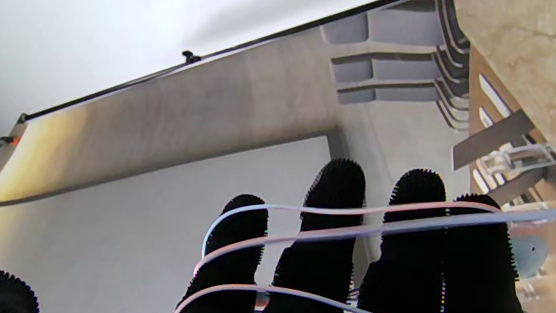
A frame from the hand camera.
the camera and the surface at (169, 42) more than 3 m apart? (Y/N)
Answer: N
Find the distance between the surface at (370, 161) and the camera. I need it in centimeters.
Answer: Roughly 69.0 cm from the viewpoint.
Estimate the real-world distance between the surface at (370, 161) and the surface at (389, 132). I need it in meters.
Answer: It comes to 0.080 m.
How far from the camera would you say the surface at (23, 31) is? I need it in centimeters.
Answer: It's roughly 163.1 cm from the lens.
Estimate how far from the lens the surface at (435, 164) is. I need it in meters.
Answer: About 0.643 m.
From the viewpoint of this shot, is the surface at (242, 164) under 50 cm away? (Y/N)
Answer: N
